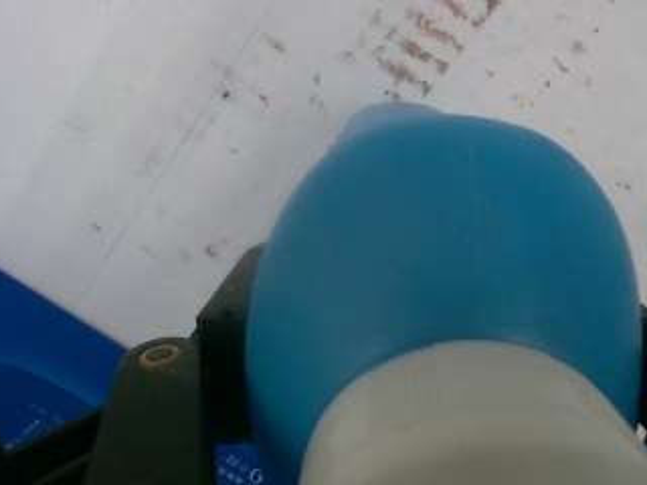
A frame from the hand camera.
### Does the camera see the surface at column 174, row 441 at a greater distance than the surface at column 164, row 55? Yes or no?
No.

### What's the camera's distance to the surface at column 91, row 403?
0.209 m.

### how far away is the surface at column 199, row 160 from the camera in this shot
0.216 m.

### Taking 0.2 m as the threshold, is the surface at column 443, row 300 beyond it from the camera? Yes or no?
No.

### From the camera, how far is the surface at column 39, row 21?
0.207 m.

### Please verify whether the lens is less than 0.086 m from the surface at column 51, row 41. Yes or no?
No.

